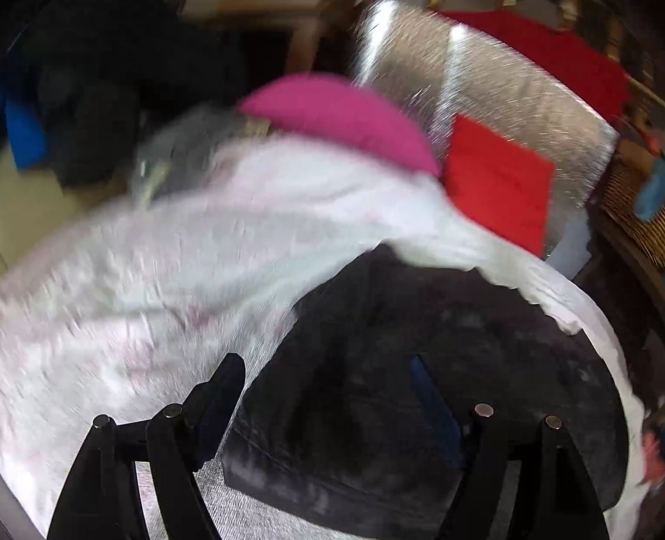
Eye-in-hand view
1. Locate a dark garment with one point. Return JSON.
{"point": [370, 394]}
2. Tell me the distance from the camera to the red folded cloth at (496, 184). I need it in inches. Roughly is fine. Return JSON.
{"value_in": 26}
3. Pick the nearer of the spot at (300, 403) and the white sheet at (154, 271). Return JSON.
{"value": "spot at (300, 403)"}
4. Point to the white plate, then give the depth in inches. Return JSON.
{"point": null, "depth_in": null}
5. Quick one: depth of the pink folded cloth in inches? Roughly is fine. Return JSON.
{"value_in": 17}
